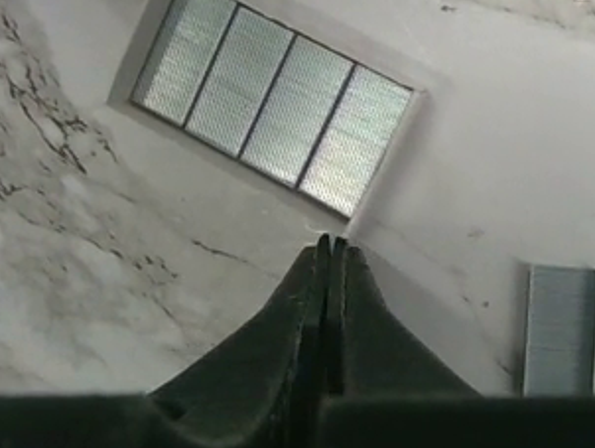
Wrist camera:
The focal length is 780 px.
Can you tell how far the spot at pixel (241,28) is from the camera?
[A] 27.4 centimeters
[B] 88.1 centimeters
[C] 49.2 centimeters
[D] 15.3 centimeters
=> D
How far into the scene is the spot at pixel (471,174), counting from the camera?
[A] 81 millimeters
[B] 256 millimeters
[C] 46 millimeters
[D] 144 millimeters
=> D
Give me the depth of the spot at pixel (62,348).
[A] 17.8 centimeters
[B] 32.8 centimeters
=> A
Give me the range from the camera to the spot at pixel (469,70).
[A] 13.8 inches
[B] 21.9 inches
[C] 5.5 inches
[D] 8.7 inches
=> C
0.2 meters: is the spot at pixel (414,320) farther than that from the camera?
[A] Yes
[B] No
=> B
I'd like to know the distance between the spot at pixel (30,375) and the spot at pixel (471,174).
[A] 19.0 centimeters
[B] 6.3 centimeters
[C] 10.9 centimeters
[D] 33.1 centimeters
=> C
